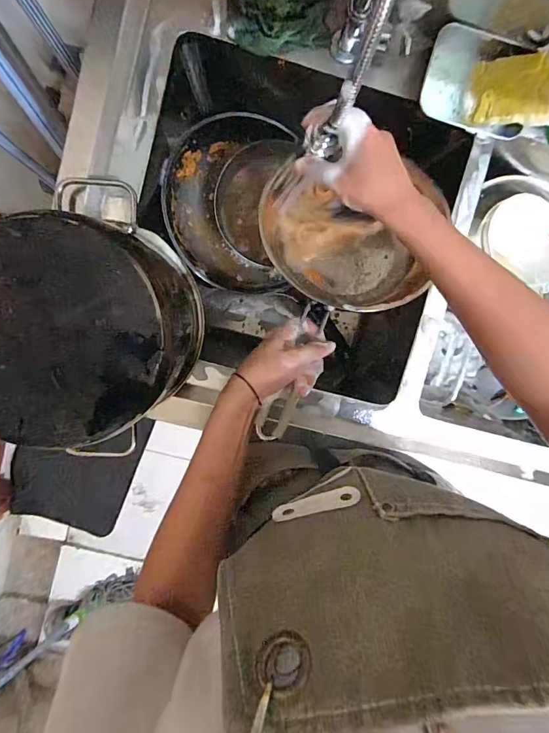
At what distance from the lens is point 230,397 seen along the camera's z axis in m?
0.401

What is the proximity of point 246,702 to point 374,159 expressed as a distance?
392mm

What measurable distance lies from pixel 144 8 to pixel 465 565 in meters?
0.636

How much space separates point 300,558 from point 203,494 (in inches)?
6.10

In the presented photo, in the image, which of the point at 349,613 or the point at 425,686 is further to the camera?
the point at 349,613

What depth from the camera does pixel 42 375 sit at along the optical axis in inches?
15.50

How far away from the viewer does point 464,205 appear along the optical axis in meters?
0.495

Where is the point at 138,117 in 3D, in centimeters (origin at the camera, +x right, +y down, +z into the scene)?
(-16.8, -31.3, 45.8)

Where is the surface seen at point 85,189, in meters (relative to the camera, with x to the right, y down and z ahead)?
(-0.235, -0.224, 0.469)

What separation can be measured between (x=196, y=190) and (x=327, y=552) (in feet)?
1.951

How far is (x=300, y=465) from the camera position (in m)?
0.451

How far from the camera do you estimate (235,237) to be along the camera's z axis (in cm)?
68.1

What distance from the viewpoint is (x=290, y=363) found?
1.367 ft

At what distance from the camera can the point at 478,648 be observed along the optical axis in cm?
19.3

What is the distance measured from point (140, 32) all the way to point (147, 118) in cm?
9.6

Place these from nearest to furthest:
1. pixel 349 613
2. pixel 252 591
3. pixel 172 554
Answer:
pixel 349 613
pixel 252 591
pixel 172 554

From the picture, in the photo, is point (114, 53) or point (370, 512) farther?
point (114, 53)

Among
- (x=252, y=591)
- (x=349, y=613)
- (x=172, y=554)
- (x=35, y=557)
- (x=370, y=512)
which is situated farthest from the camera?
(x=35, y=557)

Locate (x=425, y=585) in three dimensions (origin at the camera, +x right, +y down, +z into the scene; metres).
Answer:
(0.083, 0.117, 0.224)

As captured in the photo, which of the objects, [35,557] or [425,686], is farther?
[35,557]

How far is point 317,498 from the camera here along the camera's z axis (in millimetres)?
294

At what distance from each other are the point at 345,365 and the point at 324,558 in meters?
0.473

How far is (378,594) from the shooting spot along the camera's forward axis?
0.223 meters
